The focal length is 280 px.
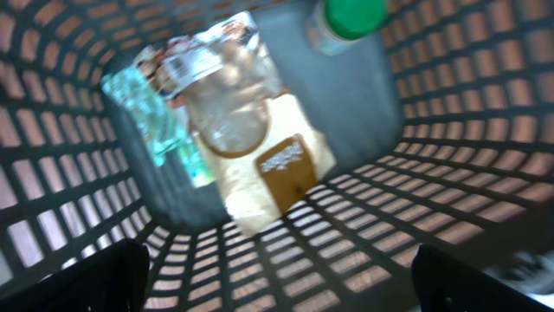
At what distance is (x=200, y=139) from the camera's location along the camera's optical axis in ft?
0.983

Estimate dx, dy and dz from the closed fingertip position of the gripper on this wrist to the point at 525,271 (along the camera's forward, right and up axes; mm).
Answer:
(52, 132, -27)

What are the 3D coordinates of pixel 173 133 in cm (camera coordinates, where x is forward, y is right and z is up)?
(30.4, -11.3, 2.6)

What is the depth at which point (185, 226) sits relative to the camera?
0.349 meters

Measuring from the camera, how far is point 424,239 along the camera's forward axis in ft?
0.637

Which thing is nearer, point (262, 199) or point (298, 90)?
point (262, 199)

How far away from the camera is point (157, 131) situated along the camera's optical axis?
0.305m

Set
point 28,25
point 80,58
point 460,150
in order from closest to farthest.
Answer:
point 28,25 < point 80,58 < point 460,150

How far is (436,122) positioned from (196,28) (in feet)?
1.005

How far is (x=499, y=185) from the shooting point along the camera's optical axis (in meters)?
0.223

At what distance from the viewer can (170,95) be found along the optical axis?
30.6cm

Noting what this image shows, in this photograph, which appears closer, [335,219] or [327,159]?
[335,219]

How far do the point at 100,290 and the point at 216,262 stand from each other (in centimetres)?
20.0

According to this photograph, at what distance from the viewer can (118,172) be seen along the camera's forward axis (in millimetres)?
294

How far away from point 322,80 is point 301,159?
0.418ft

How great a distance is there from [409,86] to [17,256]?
1.323 ft

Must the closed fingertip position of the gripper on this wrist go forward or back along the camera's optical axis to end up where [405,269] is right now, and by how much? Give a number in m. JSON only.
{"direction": "forward", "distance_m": 0.079}

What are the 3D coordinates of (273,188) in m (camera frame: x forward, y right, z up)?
(0.293, -0.005, -0.033)

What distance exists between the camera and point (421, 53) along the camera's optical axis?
32.8cm

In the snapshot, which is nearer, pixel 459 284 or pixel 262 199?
pixel 459 284

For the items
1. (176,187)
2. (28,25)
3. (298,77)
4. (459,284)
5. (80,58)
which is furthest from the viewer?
(298,77)

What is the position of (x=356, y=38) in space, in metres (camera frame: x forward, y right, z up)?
(0.311, 0.087, 0.132)

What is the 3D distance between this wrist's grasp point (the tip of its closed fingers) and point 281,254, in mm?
154

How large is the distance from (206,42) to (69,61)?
0.442ft

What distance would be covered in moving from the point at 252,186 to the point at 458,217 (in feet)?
0.584

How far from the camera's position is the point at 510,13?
0.236m

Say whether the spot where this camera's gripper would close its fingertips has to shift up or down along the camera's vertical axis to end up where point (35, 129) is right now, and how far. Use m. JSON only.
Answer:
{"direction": "up", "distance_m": 0.053}
